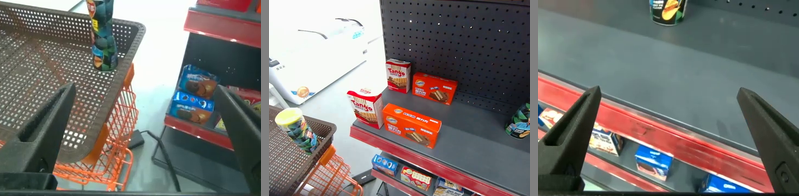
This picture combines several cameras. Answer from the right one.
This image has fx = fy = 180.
pixel [649, 51] vs pixel [625, 83] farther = pixel [649, 51]
nearer item, pixel [797, 25] vs the can at [668, 11] = can at [668, 11]
spatial distance pixel [649, 51] to the can at [668, 11] (meters) = 0.094
distance from pixel [797, 25] to pixel [627, 108] (meters) = 0.401
pixel [627, 108] depth value (meters) = 0.242
more remote of pixel [673, 20] and pixel [650, 95] = pixel [673, 20]
pixel [650, 95] ↔ pixel [625, 83] distance (meters) = 0.043
